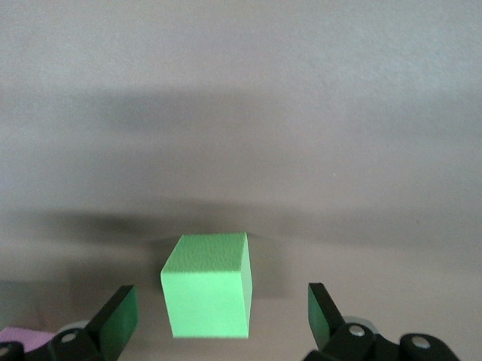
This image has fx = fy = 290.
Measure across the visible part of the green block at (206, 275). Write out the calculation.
True span ≈ 8.2 cm
Edge pixels: (206, 235), (206, 337)
Span in pixels = 337 − 235 = 102 px
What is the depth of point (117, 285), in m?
0.296
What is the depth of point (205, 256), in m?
0.228
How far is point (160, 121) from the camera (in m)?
0.237
